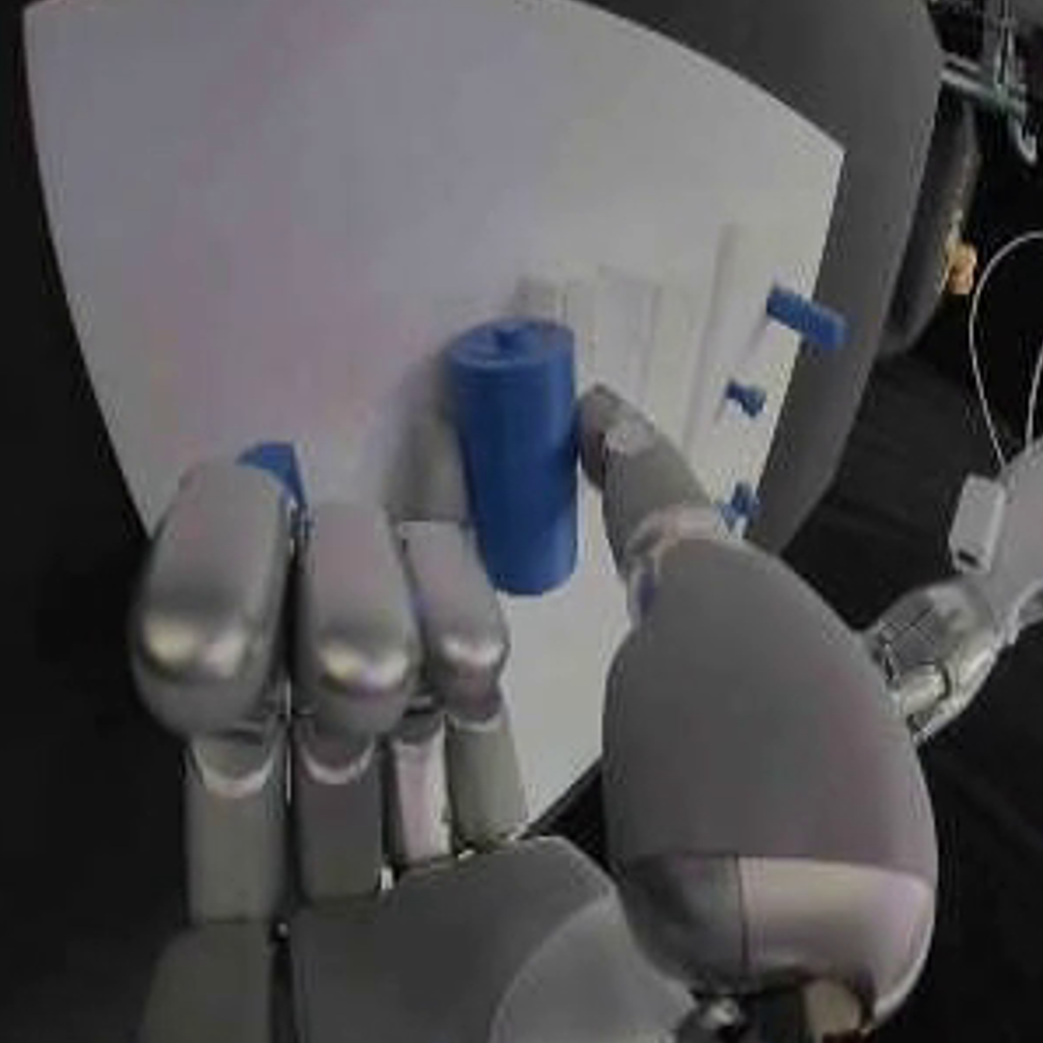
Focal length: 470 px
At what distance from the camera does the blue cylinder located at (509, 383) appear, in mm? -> 101
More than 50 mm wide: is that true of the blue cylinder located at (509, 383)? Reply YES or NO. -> NO.
